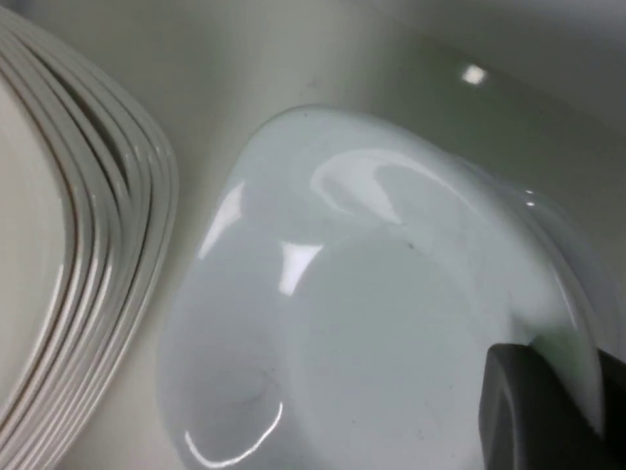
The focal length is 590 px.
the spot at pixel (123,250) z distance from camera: 9.3 inches.
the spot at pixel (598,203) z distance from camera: 8.8 inches.
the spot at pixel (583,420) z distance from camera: 3.7 inches.
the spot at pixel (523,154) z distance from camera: 9.2 inches.
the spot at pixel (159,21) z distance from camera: 11.9 inches.
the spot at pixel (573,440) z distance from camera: 3.4 inches.
